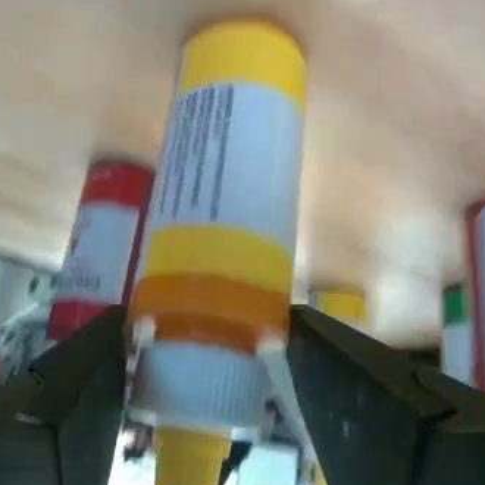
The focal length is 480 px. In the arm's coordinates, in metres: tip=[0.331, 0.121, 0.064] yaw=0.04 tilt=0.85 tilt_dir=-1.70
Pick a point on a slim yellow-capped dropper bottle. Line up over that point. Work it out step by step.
Slim yellow-capped dropper bottle: at (222, 221)
Spot straight below the gripper: (256, 79)
Error right in the image ≈ -0.004 m
Error up in the image ≈ 0.020 m (as if seen from straight overhead; perspective puts the point's pixel below the landing spot)
Image right, in the arm's axes = (cos(yaw), sin(yaw)) = (cos(0.04), sin(0.04)) = (0.999, 0.040)
Image up, in the arm's axes = (-sin(yaw), cos(yaw)) = (-0.040, 0.999)
Move = error right × image right + error up × image up = -0.004 × (0.999, 0.040) + 0.020 × (-0.040, 0.999) = (-0.005, 0.020) m
Goal = tip + move = (0.331, 0.121) + (-0.005, 0.020) = (0.326, 0.141) m
Length of the move = √((-0.005)² + 0.020²) = 0.021 m
Lined up already (within 0.02 m)? 0.021 ≥ 0.02, so no
